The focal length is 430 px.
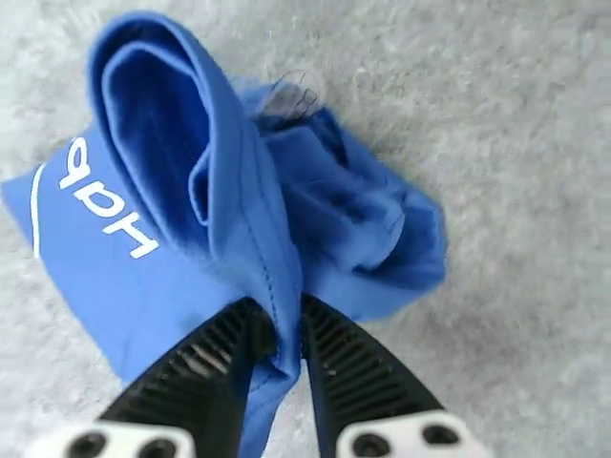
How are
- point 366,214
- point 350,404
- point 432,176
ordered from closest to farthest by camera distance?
point 350,404 < point 366,214 < point 432,176

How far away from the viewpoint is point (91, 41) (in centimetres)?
18.8

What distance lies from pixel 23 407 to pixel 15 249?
95mm

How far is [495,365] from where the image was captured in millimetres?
229

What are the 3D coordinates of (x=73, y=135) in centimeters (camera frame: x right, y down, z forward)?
(-10.2, -4.1, 19.9)

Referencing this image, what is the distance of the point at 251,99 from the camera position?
0.611 feet

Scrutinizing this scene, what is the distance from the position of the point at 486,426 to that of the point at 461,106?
0.567 feet

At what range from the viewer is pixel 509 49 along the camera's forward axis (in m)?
0.185

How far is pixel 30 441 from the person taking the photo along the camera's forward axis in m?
0.249

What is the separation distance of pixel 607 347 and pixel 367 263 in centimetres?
14.7

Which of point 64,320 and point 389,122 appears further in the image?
point 64,320

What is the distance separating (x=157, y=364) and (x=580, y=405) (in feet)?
0.797

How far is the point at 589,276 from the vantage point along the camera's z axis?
0.214 m

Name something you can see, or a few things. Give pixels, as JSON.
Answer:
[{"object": "blue shirt", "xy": [143, 287]}]

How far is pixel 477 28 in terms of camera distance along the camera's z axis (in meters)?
0.183

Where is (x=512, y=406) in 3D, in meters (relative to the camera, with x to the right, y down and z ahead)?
(0.117, 0.099, 0.236)

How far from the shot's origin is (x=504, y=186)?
20.1cm

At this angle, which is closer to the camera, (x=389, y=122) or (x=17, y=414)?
(x=389, y=122)
